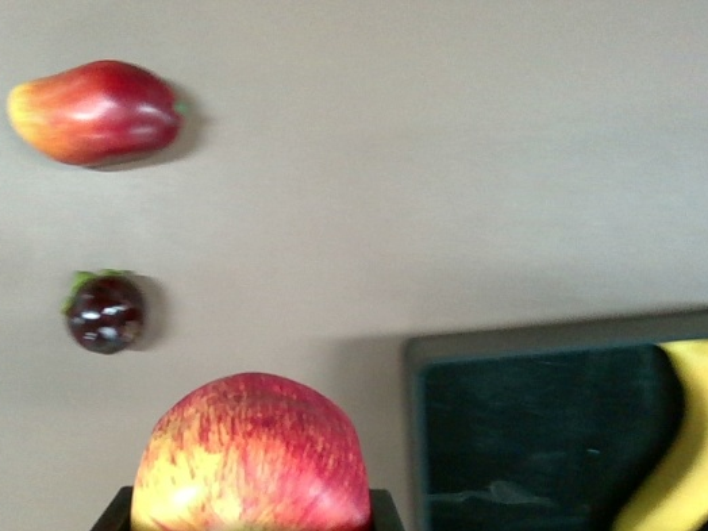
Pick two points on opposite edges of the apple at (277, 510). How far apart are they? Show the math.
True size: about 6.3 cm
Edge pixels: (131, 510), (369, 510)
Apparent size = 369 - 131 = 238 px
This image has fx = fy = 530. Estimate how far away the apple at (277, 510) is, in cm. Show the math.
Depth = focal length * true size / apparent size = 530 * 6.3 / 238 = 14.0 cm
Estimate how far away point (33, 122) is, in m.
0.353
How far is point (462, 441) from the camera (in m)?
0.432
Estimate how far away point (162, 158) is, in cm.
40.1
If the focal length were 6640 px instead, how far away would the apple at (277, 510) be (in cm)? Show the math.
Depth = focal length * true size / apparent size = 6640 * 6.3 / 238 = 175.8 cm
